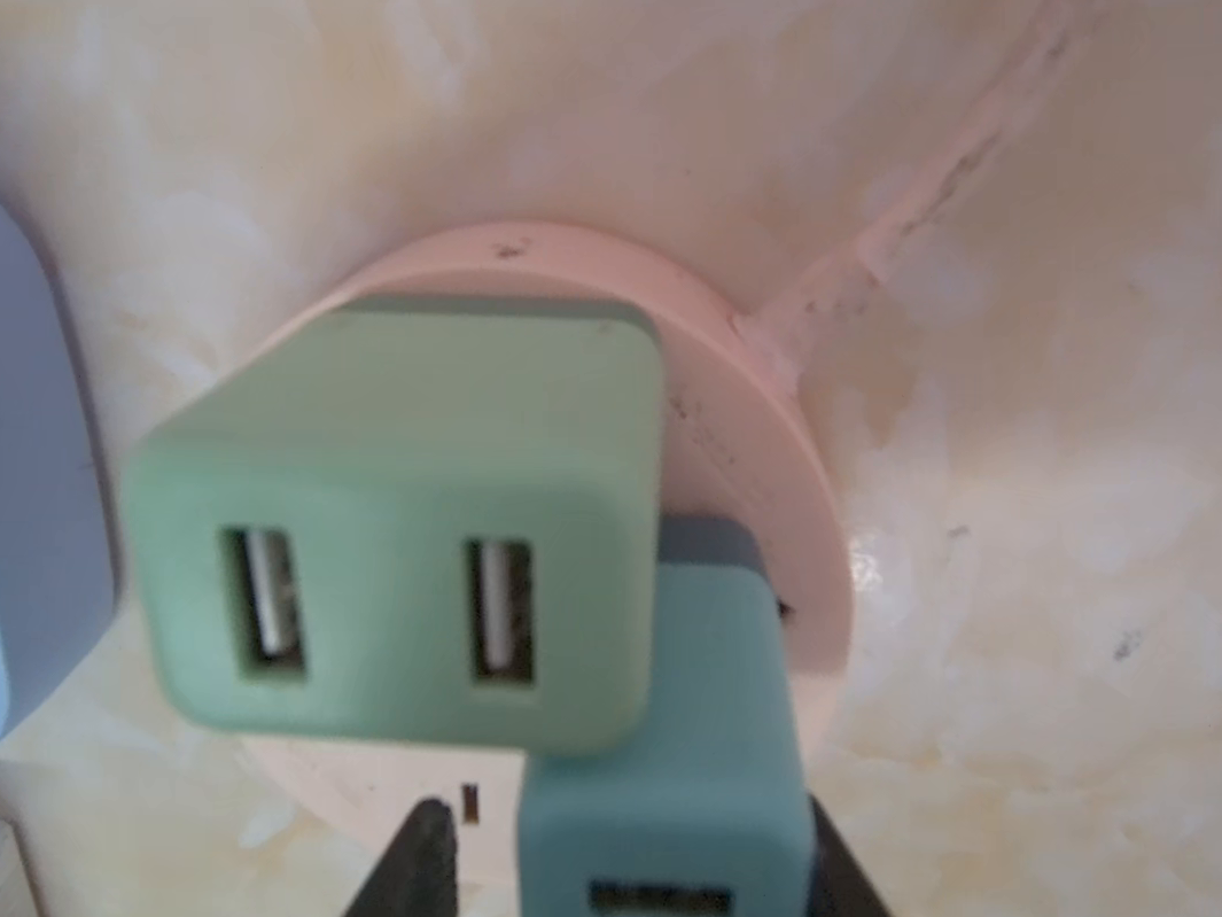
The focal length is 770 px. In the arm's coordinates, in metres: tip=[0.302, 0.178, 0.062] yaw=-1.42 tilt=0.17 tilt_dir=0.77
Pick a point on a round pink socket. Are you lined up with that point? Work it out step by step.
Round pink socket: pixel (778, 451)
Where the gripper would land: (601, 845)
Error right in the picture ≈ 0.021 m
Error up in the picture ≈ 0.040 m
Picture right, in the arm's axes = (cos(yaw), sin(yaw)) = (cos(-1.42), sin(-1.42)) = (0.150, -0.989)
Picture up, in the arm's axes = (-sin(yaw), cos(yaw)) = (0.989, 0.150)
Move = error right × picture right + error up × picture up = 0.021 × (0.150, -0.989) + 0.040 × (0.989, 0.150) = (0.043, -0.015) m
New position = tip + move = (0.302, 0.178) + (0.043, -0.015) = (0.345, 0.163) m
Distance to move = √(0.043² + (-0.015)²) = 0.046 m
Lined up (within 0.02 m)? 0.046 ≥ 0.02, so no
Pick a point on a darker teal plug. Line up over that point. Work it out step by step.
Darker teal plug: pixel (660, 904)
Where the gripper would land: (601, 845)
Error right in the picture ≈ 0.008 m
Error up in the picture ≈ 0.017 m, ignoring height (the point only appears below the landing spot because of the viewpoint)
Picture right, in the arm's axes = (cos(yaw), sin(yaw)) = (cos(-1.42), sin(-1.42)) = (0.150, -0.989)
Picture up, in the arm's axes = (-sin(yaw), cos(yaw)) = (0.989, 0.150)
Move = error right × picture right + error up × picture up = 0.008 × (0.150, -0.989) + 0.017 × (0.989, 0.150) = (0.018, -0.005) m
New position = tip + move = (0.302, 0.178) + (0.018, -0.005) = (0.320, 0.173) m
Distance to move = √(0.018² + (-0.005)²) = 0.019 m
Lined up already (within 0.02 m)? 0.019 < 0.02, so yes
